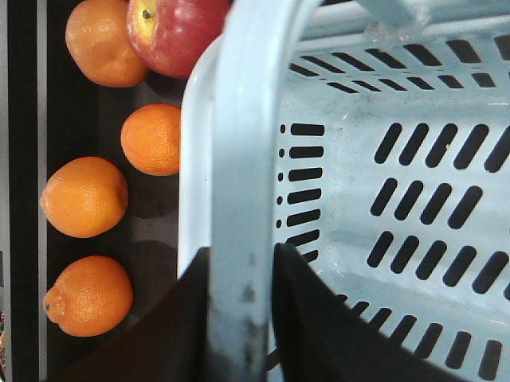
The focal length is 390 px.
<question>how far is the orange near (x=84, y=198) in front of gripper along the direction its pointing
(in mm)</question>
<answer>289 millimetres.</answer>
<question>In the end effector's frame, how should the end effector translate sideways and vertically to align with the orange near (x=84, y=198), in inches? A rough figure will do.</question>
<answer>Left: 7 inches; down: 4 inches.</answer>
